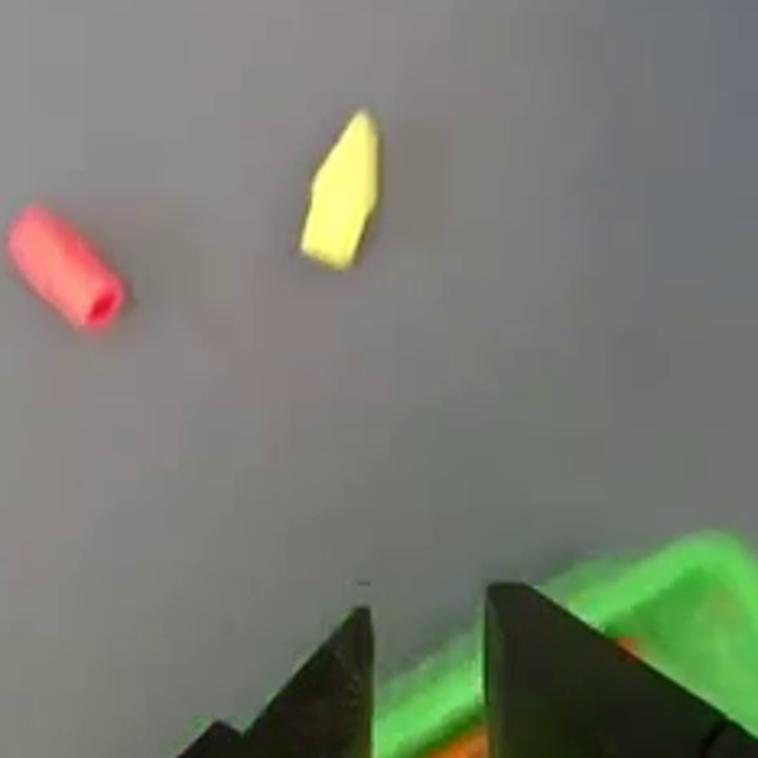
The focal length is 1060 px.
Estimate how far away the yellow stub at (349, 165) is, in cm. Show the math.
Real size ~ 2.8 cm
Opposite edges: (330, 263), (361, 110)
Apparent size = sqrt((361 - 330)**2 + (263 - 110)**2) = 156 px
Distance from the camera = focal length * real size / apparent size = 1060 * 2.8 / 156 = 19.0 cm
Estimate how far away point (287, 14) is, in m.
0.20
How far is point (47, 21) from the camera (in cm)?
19.9
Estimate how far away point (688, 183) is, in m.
0.20
